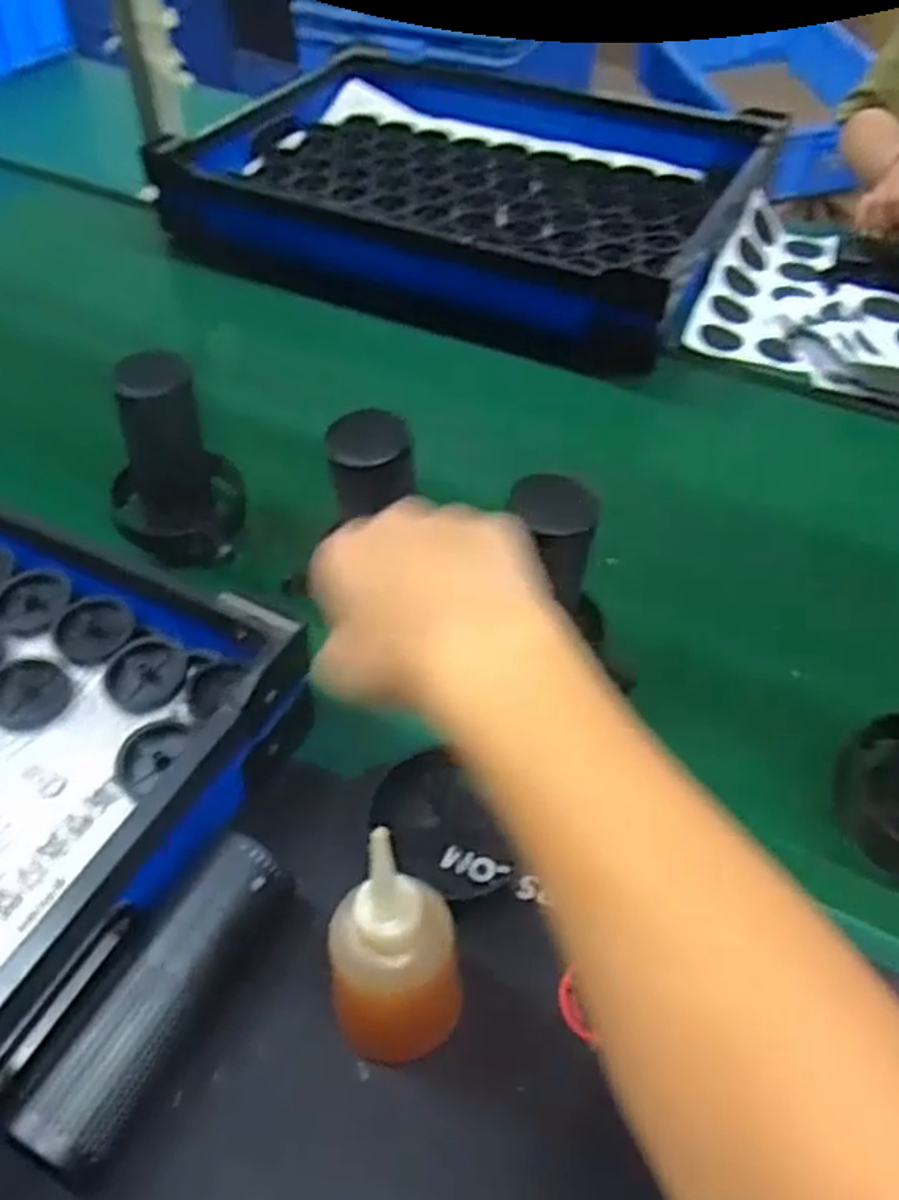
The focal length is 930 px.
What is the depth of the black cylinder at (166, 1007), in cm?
46.8
